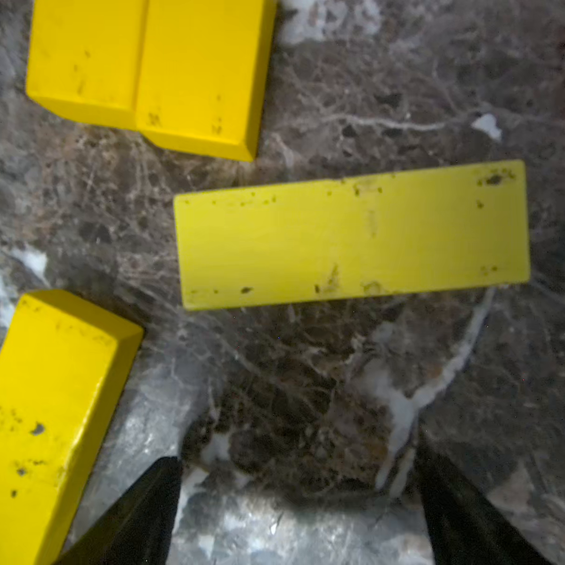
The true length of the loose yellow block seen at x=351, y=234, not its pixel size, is 9 cm.
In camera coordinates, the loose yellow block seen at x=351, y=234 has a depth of 8 cm.
